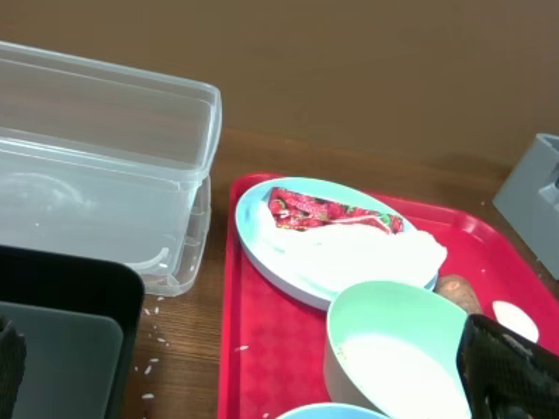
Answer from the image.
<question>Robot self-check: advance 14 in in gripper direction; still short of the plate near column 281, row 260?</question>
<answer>No.</answer>
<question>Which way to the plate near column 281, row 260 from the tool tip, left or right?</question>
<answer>right</answer>
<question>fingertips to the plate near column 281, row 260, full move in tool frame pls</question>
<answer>Right: 1.4 in, down: 6.2 in, forward: 9.5 in.</answer>
